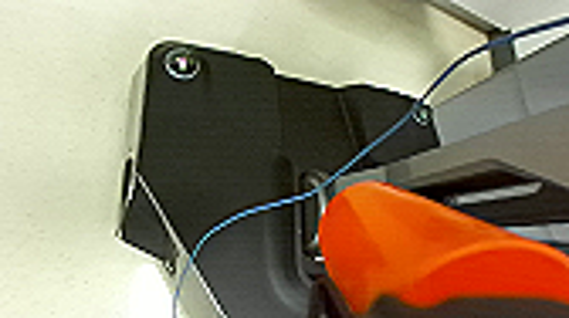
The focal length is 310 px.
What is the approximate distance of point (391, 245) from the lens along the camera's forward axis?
0.107m

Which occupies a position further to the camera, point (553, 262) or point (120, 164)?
point (120, 164)

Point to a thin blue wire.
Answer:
(252, 211)

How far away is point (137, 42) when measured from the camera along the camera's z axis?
2.523 feet

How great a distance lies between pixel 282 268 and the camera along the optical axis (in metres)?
0.417

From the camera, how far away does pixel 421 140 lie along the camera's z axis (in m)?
0.693

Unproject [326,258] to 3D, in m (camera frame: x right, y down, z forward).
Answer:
(0.021, 0.049, 0.151)

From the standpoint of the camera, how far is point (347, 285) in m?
0.115

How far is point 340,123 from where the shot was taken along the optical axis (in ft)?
2.178

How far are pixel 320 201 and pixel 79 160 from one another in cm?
54.9

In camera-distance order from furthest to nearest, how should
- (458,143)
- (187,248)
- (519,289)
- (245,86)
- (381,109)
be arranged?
(381,109) → (245,86) → (187,248) → (458,143) → (519,289)

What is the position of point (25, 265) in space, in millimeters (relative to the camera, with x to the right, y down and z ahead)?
(-496, 205, 587)

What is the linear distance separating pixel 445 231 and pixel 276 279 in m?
0.348

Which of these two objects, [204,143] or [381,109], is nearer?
[204,143]

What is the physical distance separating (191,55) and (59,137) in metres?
0.381

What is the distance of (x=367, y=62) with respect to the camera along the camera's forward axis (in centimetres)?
111.2

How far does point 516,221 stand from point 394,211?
0.229 meters

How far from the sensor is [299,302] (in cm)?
41.3
